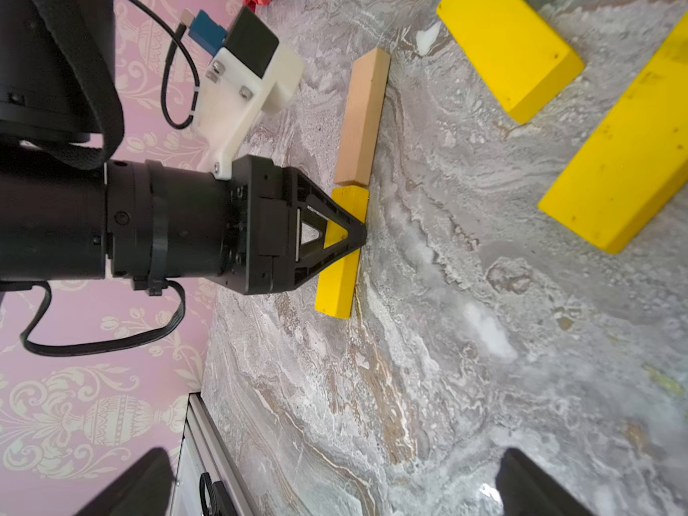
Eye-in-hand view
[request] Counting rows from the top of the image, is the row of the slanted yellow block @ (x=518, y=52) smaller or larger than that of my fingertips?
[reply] smaller
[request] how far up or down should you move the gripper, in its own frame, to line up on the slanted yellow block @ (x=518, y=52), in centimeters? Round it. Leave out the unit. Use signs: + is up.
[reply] 10
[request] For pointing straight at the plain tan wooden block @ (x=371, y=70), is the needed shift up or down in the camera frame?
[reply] up
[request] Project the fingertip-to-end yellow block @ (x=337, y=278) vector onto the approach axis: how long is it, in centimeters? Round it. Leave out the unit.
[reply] 16
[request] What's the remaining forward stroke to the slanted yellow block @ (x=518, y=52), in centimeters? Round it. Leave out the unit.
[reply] 12
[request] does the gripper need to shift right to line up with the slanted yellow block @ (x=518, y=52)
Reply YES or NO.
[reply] YES
